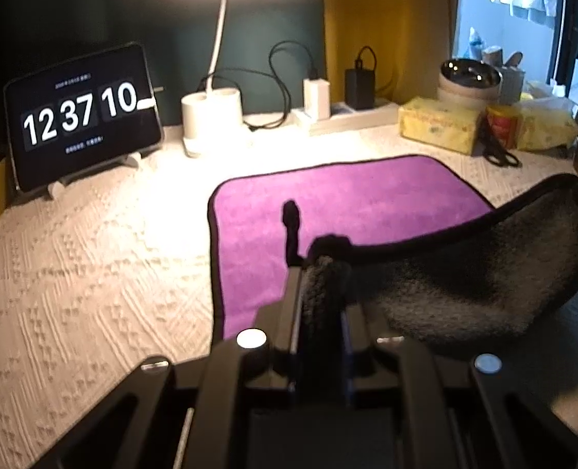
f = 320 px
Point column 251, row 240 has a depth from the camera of 284 mm.
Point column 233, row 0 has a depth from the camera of 375 mm.
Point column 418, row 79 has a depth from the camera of 509 mm.
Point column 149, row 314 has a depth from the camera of 225 mm.
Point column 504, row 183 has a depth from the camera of 339 mm.
